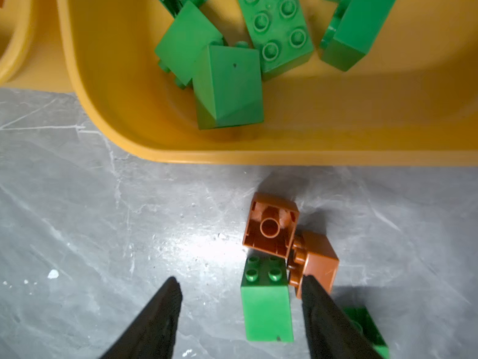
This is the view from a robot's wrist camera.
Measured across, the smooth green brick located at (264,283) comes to 31 millimetres.
